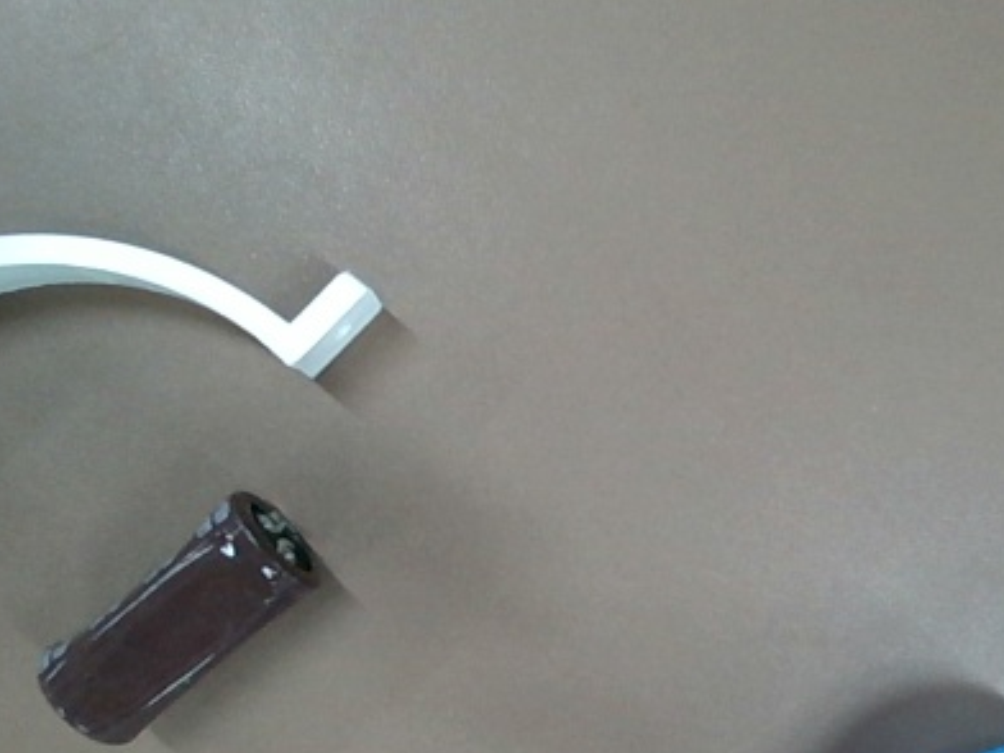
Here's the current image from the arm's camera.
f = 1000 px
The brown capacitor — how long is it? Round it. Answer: roughly 7 centimetres
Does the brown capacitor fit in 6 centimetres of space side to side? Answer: yes
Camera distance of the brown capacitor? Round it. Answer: roughly 22 centimetres
